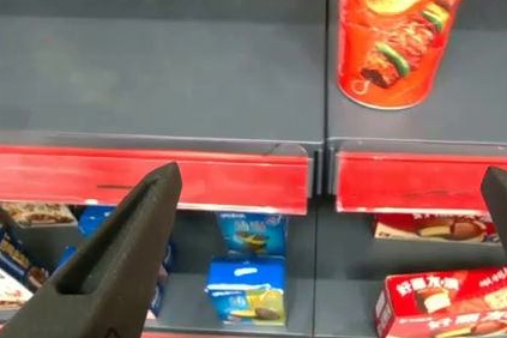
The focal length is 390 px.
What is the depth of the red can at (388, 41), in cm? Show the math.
True size ≈ 6.5 cm
Opposite edges: (339, 41), (447, 41)
Size in the image = 447 − 339 = 108 px
Distance from the camera = focal length × true size ÷ size in the image = 390 × 6.5 ÷ 108 = 23.5 cm
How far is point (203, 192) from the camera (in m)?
0.26
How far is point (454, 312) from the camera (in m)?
0.48
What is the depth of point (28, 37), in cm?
32.2
